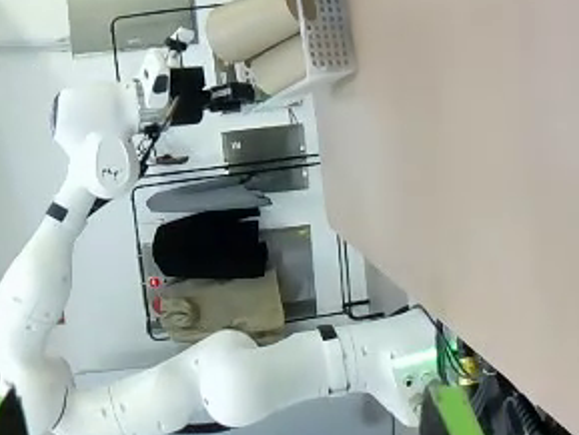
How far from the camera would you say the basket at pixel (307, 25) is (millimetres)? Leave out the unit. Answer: 923
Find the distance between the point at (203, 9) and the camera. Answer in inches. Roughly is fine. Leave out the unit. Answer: 163
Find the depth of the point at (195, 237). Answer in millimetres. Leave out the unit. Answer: 4264
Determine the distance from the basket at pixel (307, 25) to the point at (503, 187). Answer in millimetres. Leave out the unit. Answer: 473
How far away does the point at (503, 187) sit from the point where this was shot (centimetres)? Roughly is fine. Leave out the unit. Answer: 53
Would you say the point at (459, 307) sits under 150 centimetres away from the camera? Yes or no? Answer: Yes.
